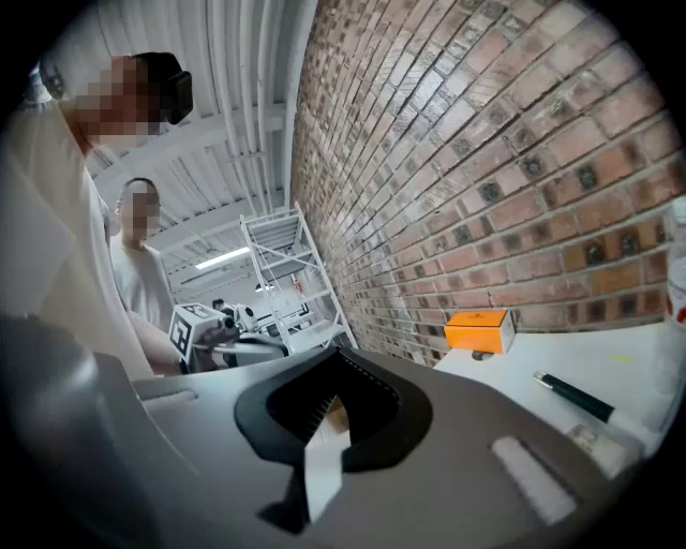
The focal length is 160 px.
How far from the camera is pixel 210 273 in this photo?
3.285 metres

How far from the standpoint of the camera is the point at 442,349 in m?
0.550

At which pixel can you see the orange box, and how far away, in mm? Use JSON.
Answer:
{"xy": [478, 330], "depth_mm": 302}

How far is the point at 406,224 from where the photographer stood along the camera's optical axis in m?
0.531

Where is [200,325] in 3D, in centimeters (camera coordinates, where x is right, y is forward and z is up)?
(-20.5, 18.3, -8.0)

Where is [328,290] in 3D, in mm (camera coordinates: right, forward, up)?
(-141, 1577, -200)

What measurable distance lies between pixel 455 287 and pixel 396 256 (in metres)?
0.265

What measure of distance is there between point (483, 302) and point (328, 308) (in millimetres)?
1801

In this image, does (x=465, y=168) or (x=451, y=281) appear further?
(x=451, y=281)

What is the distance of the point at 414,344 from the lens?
0.714 m

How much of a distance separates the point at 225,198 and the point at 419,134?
109.71 inches

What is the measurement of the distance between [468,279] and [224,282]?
4.472 metres

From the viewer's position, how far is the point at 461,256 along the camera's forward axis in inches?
15.25

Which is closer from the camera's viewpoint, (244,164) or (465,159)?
(465,159)

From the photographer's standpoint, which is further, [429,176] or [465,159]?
[429,176]

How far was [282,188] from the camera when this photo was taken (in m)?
2.493

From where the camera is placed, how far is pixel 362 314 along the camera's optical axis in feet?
3.913

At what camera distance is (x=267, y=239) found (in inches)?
75.11
